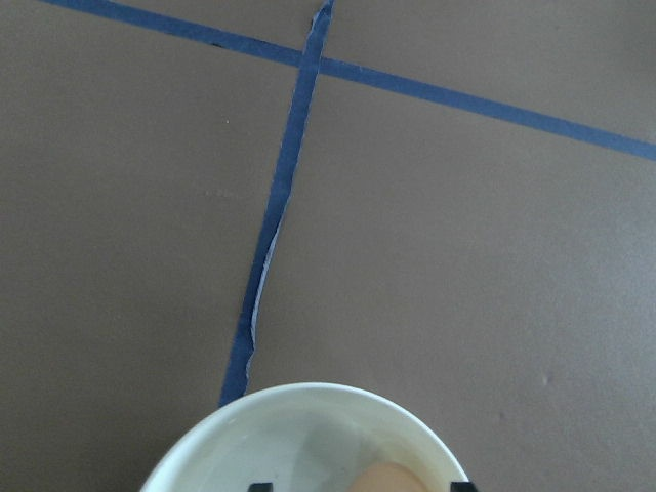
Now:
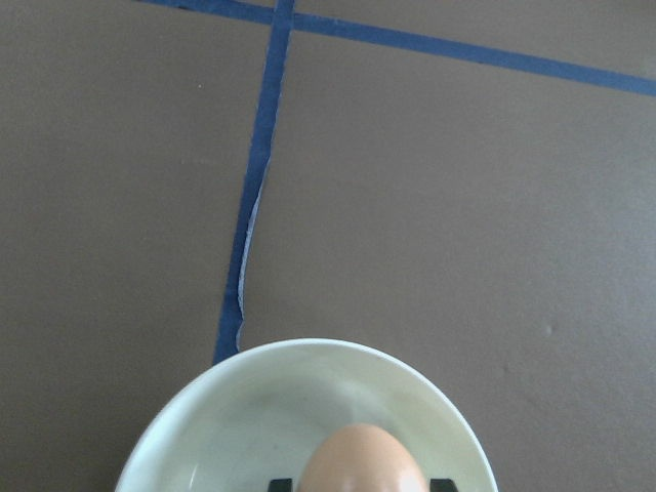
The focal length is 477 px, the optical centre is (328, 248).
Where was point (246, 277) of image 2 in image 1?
[259, 309]
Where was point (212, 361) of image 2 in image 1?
[221, 389]
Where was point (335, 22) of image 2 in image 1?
[361, 68]
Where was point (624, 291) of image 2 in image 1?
[618, 347]
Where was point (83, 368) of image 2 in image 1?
[96, 387]
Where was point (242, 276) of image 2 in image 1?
[255, 307]
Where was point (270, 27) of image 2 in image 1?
[297, 69]
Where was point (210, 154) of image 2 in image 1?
[233, 187]
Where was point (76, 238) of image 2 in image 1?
[99, 259]
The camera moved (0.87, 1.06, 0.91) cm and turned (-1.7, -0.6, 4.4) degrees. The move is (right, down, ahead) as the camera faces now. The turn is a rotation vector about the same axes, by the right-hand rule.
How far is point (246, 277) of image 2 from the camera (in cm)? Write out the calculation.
Same point in image 1: (259, 309)
Lens distortion: small
With the camera's turn undone = (259, 309) rotated by (1.7, 0.6, -4.4) degrees = (269, 299)
Shift in x = 269 − 246 = 23 px
Pixels from centre = 269 − 328 = -59 px
Depth = (focal length × move right − pixels from centre × move ahead) / shift = (477 × 0.87 − (-59) × 0.91) / 23 = (414.99 − (-53.69)) / 23 = 468.68 / 23 = 20.4 cm
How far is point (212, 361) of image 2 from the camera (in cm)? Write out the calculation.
Same point in image 1: (221, 389)
Lens distortion: small
With the camera's turn undone = (221, 389) rotated by (1.7, 0.6, -4.4) degrees = (238, 381)
Shift in x = 238 − 212 = 26 px
Pixels from centre = 238 − 328 = -90 px
Depth = (focal length × move right − pixels from centre × move ahead) / shift = (477 × 0.87 − (-90) × 0.91) / 26 = (414.99 − (-81.9)) / 26 = 496.89 / 26 = 19.1 cm
